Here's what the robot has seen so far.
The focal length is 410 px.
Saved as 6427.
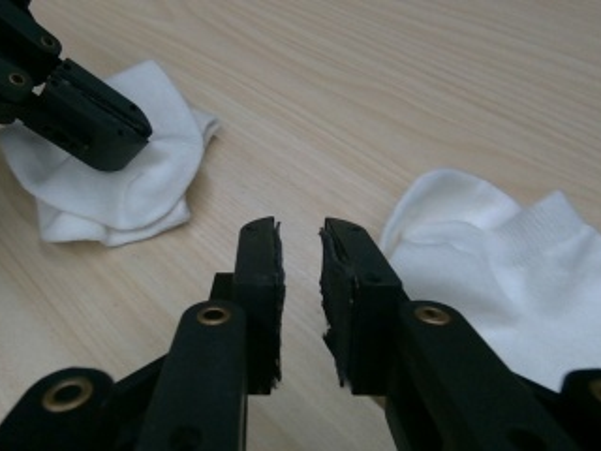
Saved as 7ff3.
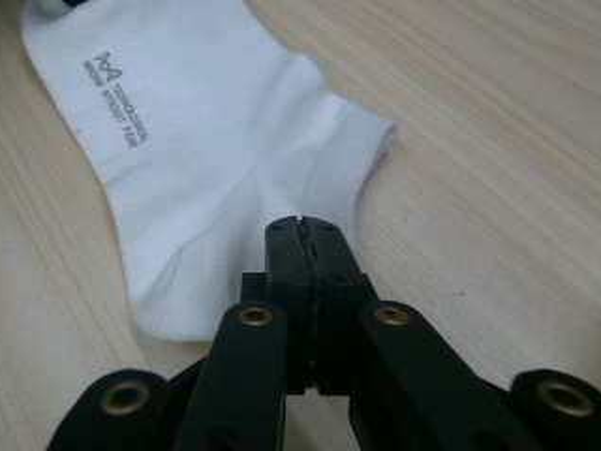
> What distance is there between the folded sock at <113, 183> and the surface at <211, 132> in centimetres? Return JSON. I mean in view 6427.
{"estimate_cm": 5.5}
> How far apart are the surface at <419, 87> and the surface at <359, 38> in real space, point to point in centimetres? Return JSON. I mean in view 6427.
{"estimate_cm": 5.5}
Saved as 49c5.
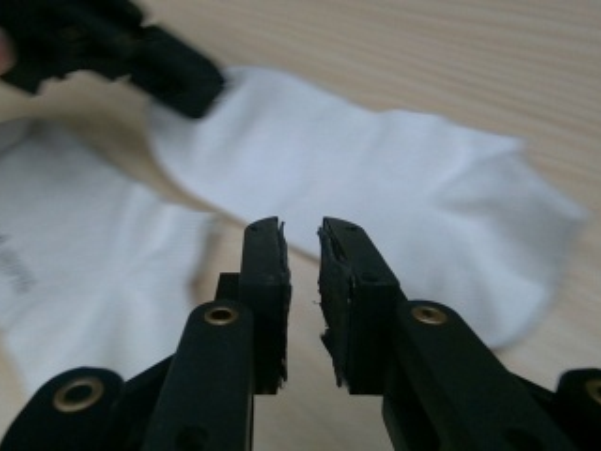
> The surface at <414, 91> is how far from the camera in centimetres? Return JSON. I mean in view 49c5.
{"estimate_cm": 20.4}
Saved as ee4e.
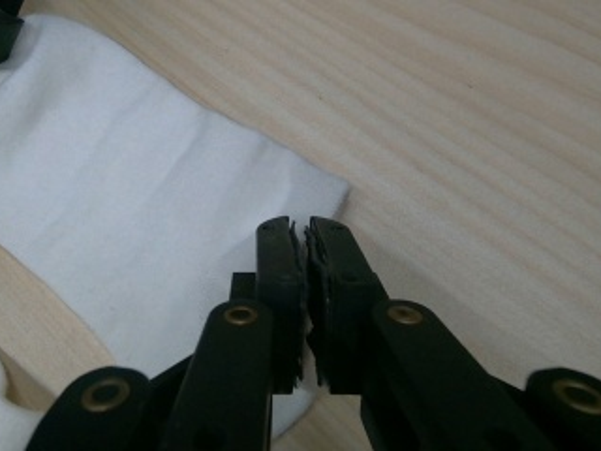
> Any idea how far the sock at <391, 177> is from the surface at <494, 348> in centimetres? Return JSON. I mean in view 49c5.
{"estimate_cm": 7.6}
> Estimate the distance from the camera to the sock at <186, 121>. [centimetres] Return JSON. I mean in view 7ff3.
{"estimate_cm": 12.4}
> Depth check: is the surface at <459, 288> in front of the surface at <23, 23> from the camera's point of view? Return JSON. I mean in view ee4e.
{"estimate": true}
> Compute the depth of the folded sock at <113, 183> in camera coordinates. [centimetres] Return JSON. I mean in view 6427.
{"estimate_cm": 16.9}
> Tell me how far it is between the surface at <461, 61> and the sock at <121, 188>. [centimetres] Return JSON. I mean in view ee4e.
{"estimate_cm": 12.7}
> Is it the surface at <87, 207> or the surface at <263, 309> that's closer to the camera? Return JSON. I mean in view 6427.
{"estimate": "surface at <263, 309>"}
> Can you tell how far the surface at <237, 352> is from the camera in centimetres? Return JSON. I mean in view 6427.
{"estimate_cm": 6.0}
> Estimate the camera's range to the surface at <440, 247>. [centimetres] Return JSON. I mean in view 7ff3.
{"estimate_cm": 12.2}
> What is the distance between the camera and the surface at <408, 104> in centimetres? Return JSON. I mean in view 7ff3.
{"estimate_cm": 14.4}
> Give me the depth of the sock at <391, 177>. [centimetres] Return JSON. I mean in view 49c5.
{"estimate_cm": 17.6}
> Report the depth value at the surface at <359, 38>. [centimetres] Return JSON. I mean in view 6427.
{"estimate_cm": 25.5}
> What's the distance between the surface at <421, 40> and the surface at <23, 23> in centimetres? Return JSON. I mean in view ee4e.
{"estimate_cm": 15.3}
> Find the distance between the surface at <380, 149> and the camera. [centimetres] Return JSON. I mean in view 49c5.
{"estimate_cm": 18.5}
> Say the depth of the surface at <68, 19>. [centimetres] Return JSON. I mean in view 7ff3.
{"estimate_cm": 15.0}
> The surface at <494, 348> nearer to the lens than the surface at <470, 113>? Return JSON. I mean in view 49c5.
{"estimate": true}
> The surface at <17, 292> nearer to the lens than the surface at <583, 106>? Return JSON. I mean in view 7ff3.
{"estimate": true}
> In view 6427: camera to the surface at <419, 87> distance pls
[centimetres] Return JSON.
{"estimate_cm": 23.0}
